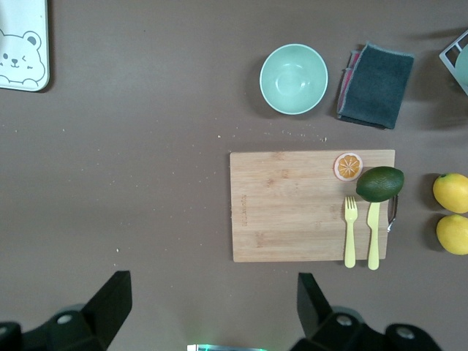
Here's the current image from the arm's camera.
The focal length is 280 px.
Compute the lateral displacement of the wooden cutting board located at (288,195) from the center of the fingertips. Measure in millimeters. 122 right
Distance from the jaw tips to the wooden cutting board located at (288,195) along the approach axis in millimeters? 412
